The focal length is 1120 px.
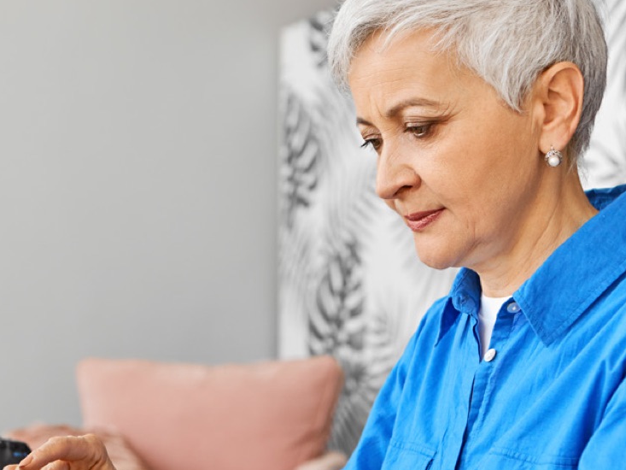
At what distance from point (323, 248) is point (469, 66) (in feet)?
9.09

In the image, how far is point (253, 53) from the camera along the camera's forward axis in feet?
13.7

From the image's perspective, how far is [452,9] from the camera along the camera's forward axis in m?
1.14

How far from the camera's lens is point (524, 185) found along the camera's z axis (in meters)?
1.20

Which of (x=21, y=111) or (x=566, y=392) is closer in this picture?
(x=566, y=392)

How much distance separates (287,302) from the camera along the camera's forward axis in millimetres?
4141

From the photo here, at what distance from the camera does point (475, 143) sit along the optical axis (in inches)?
45.5

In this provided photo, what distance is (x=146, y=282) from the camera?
4.01 metres

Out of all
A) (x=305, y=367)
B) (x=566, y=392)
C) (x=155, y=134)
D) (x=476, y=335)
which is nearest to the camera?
(x=566, y=392)

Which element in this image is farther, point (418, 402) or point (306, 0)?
point (306, 0)

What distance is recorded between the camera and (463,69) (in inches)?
45.1

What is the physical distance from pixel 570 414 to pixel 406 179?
0.30m

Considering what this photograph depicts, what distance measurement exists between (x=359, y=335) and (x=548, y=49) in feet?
8.56

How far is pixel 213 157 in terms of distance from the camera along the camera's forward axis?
4.11 meters

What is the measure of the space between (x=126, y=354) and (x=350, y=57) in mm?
2903

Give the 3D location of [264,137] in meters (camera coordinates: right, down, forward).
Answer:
(-0.18, -0.36, 4.20)

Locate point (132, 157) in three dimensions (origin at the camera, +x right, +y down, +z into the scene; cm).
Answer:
(-64, -27, 399)

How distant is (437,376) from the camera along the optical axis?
1.34 m

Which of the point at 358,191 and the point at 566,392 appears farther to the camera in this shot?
the point at 358,191

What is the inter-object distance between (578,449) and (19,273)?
3.07 m

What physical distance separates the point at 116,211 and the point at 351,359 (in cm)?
98

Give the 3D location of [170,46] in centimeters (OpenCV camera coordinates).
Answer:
(-51, -67, 404)

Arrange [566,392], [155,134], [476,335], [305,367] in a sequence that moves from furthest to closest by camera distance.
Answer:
[155,134] > [305,367] > [476,335] > [566,392]
